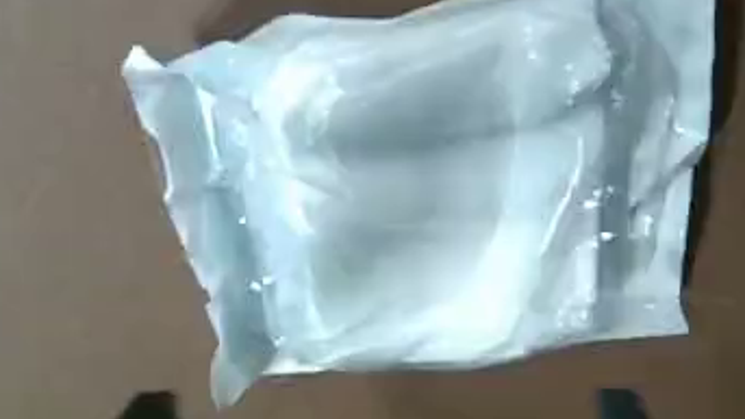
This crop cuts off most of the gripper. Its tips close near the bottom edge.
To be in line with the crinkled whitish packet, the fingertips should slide 7 mm to the right.
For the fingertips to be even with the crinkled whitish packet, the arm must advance 16 mm.
